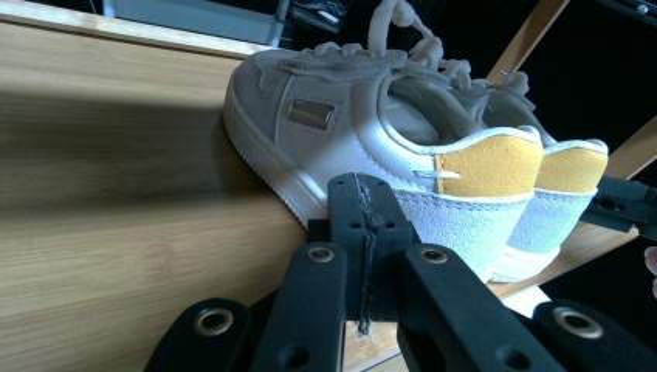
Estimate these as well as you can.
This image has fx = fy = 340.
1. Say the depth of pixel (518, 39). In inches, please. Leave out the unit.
12.3
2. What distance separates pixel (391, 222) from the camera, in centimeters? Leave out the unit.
8.0
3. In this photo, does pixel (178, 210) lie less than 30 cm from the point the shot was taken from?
Yes
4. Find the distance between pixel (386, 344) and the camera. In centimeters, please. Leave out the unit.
9.5
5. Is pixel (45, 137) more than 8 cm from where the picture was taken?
Yes
